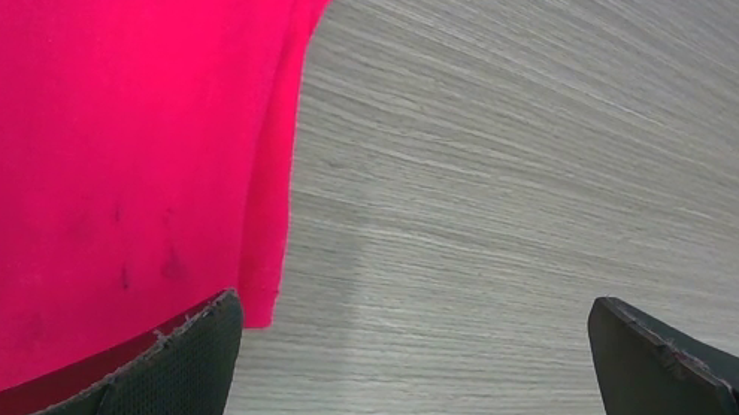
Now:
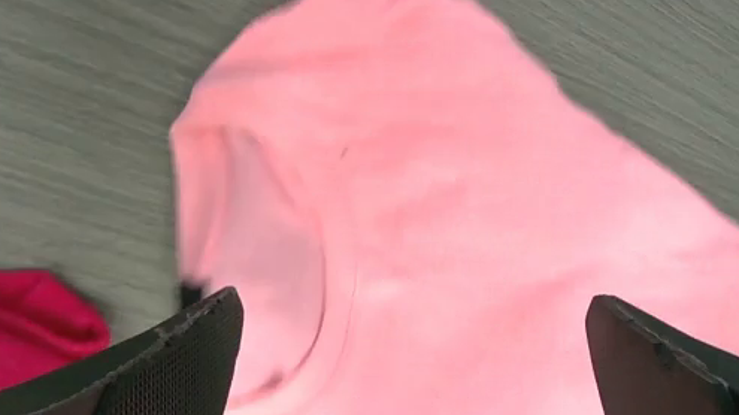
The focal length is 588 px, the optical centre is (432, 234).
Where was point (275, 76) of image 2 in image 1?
out of view
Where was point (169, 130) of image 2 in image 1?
out of view
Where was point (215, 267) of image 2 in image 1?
out of view
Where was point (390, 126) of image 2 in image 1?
out of view
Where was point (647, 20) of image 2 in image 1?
out of view
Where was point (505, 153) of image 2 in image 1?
out of view
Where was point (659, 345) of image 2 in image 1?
on the gripper
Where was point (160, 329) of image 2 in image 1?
on the gripper
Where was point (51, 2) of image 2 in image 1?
out of view
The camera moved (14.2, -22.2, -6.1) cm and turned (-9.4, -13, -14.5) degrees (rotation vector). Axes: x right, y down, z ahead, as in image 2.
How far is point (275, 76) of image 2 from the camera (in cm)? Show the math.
Same point in image 1: out of view, so can't triangulate
Depth by eye: about 27.3 cm
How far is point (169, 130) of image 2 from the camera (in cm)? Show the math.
Same point in image 1: out of view, so can't triangulate
Depth by eye: about 26.1 cm
